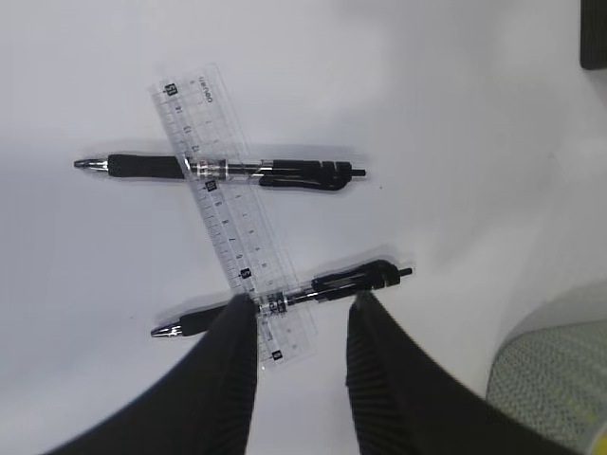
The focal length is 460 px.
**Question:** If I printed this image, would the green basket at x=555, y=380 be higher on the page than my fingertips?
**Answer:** No.

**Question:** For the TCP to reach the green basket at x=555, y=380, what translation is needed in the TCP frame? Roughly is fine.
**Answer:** 13 cm to the right, 10 cm down, 8 cm forward.

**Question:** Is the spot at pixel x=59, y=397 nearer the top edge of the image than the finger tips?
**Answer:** No.

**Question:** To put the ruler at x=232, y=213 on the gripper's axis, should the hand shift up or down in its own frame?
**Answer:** Down.

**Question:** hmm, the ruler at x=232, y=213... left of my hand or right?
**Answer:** Left.

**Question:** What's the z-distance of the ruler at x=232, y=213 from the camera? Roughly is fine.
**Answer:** 25 cm.

